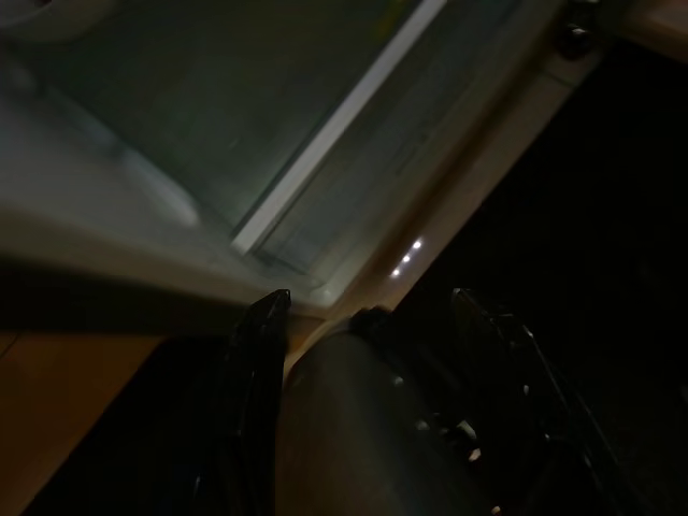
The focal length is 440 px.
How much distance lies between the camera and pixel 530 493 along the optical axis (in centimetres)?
6.9

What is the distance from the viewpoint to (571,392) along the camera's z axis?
73mm

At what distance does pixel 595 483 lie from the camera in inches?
2.35

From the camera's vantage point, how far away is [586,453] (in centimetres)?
6.3

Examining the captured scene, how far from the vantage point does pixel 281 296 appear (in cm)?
10.4

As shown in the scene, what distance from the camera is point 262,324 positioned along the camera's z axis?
3.53 inches

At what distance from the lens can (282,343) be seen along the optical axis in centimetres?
10.0

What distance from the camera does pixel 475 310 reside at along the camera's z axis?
0.319 ft
